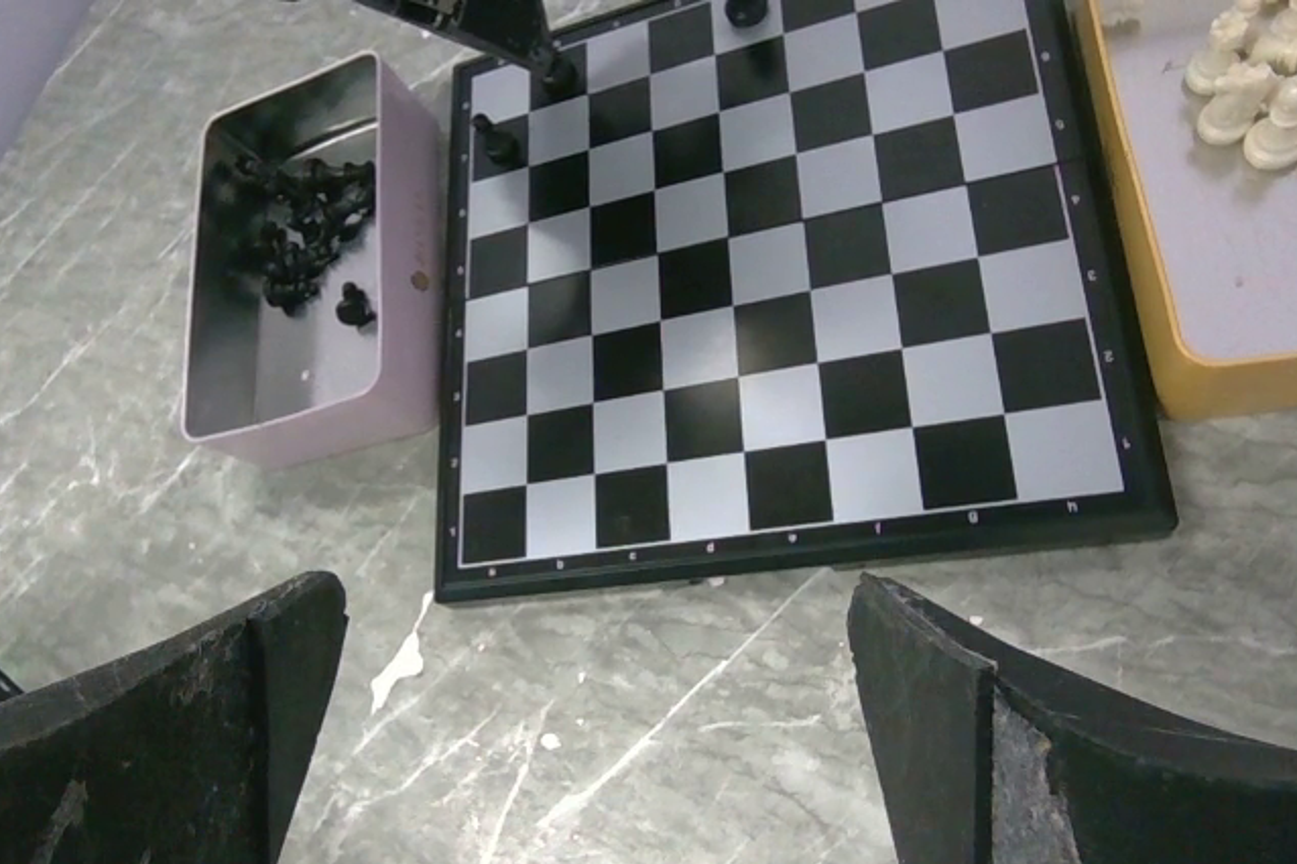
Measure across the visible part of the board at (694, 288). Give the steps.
Actual span ≈ 27.8 cm
Edges: (449, 311), (1113, 251)
Apparent span = √((1113 - 449)² + (311 - 251)²) = 667 px
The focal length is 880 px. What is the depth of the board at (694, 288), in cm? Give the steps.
Depth = focal length · actual span / apparent span = 880 · 27.8 / 667 = 36.7 cm
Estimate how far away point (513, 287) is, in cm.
40.8
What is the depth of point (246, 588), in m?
0.441
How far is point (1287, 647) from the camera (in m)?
0.277
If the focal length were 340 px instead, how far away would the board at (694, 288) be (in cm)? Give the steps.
Depth = focal length · actual span / apparent span = 340 · 27.8 / 667 = 14.2 cm
